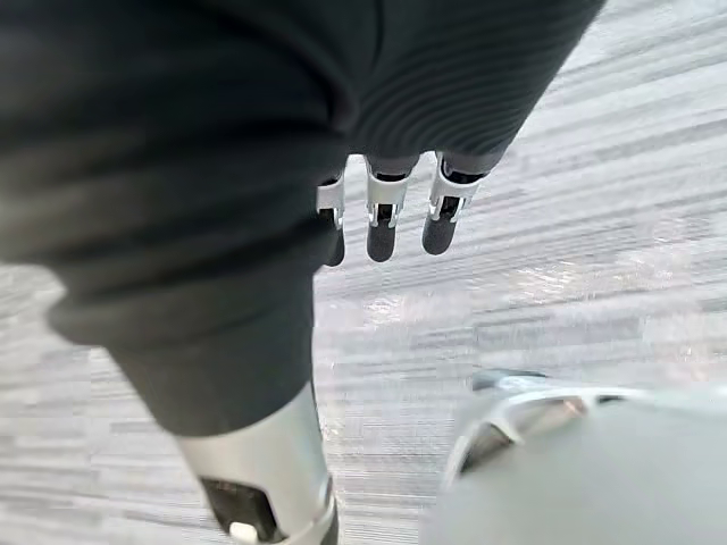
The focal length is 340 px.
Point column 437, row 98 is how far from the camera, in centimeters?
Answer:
I'd estimate 7.2 cm.
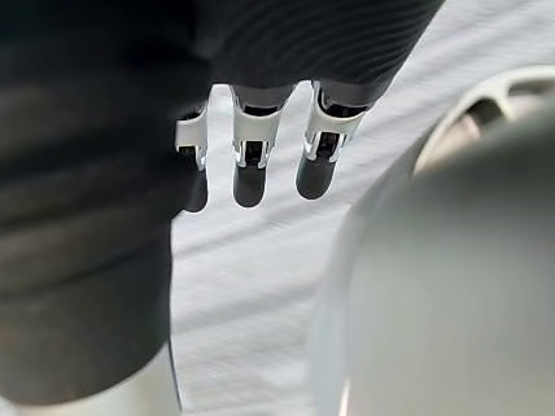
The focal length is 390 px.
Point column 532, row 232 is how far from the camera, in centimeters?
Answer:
I'd estimate 14.2 cm.
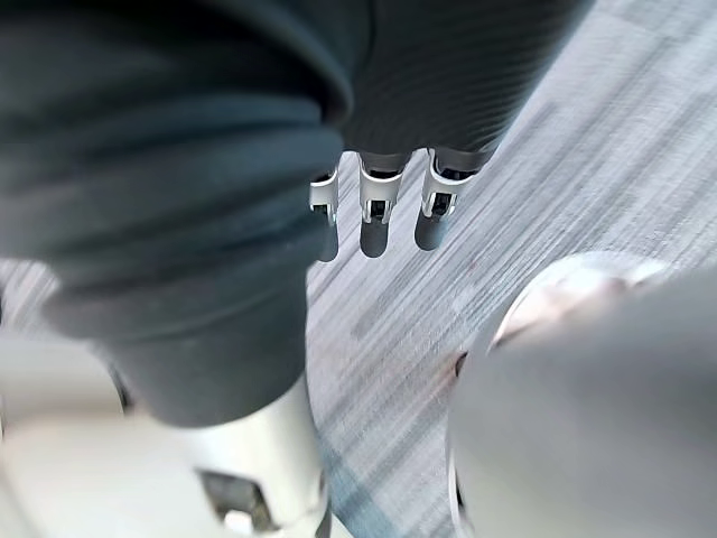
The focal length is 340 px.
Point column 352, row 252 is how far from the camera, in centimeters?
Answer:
I'd estimate 66.2 cm.
